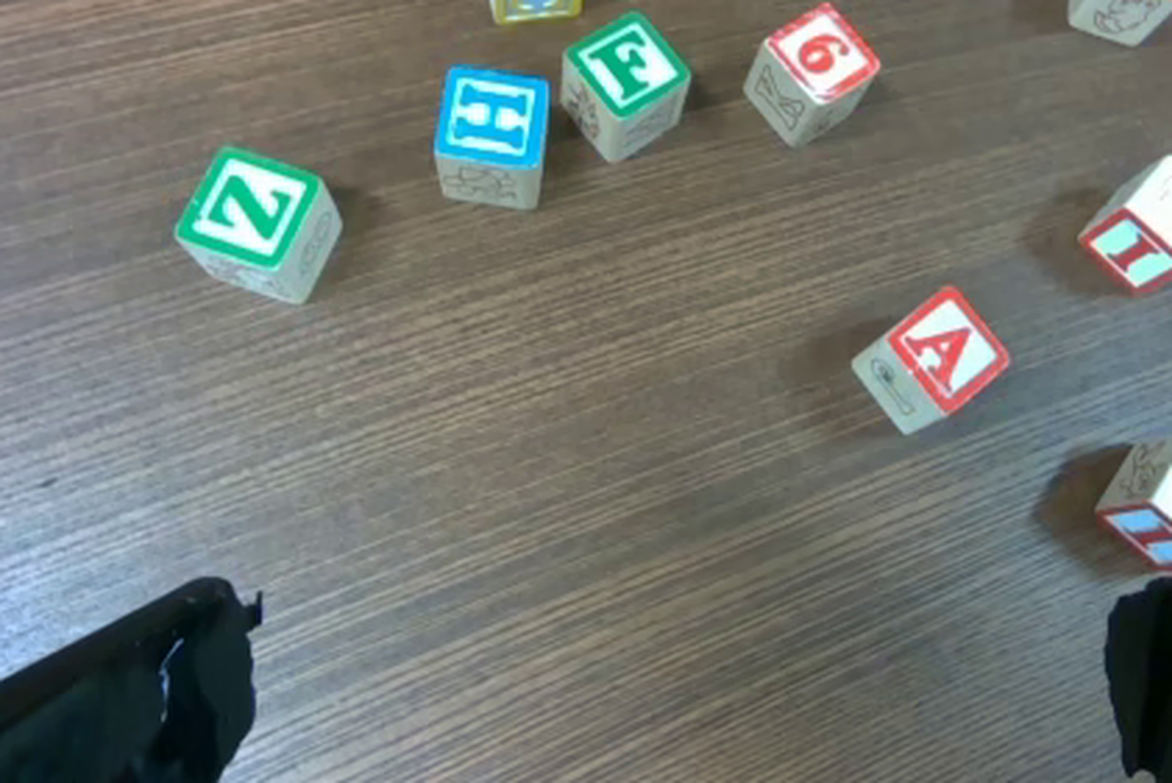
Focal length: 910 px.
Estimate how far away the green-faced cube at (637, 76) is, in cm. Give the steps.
Real size ~ 3.9 cm
Opposite edges: (573, 119), (673, 53)
Apparent size = sqrt((673 - 573)**2 + (119 - 53)**2) = 120 px
Depth = focal length * real size / apparent size = 910 * 3.9 / 120 = 29.6 cm
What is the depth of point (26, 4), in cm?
28.9
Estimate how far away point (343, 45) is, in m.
0.301
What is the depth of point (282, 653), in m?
0.240
